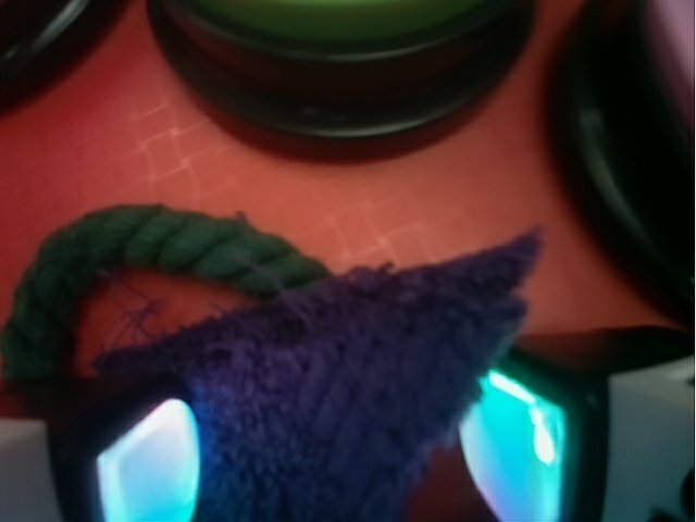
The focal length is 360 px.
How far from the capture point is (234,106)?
0.077m

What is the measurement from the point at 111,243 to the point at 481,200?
8.1 cm

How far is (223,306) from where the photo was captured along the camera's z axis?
0.253 ft

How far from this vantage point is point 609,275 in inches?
3.06

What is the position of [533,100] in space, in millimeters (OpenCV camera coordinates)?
(49, -40, 84)

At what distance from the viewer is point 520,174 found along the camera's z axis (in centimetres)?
8.1

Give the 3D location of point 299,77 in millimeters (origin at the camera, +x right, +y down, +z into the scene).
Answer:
(-6, -37, 68)

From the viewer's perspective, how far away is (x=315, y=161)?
0.083 meters

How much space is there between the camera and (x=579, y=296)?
7.7 centimetres

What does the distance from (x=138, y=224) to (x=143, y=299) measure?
17 millimetres

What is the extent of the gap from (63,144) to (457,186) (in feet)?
0.320

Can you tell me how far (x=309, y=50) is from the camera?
0.209 feet

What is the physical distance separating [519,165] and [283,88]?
56 millimetres

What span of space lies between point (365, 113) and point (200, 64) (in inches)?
1.47

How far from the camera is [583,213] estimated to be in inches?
3.13

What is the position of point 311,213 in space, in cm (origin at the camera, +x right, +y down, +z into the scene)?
(-0.4, -1.2, 8.1)

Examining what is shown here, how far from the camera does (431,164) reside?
0.082m
